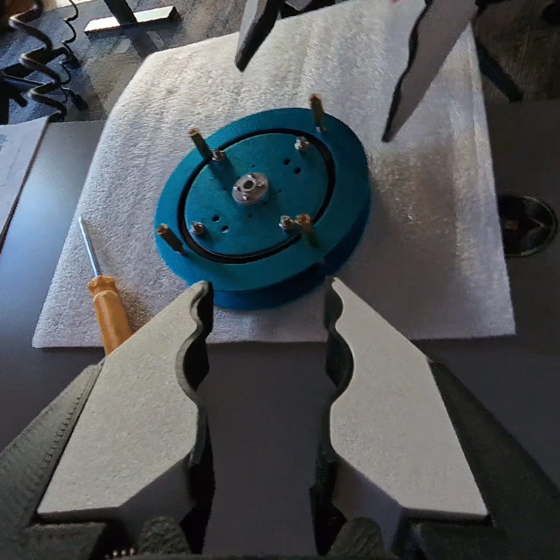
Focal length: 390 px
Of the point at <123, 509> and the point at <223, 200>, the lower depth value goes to the point at <123, 509>.
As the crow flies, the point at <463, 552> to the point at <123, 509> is 53 millimeters.
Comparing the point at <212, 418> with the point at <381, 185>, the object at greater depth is the point at <381, 185>.
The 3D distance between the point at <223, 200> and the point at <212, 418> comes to 116 millimeters.
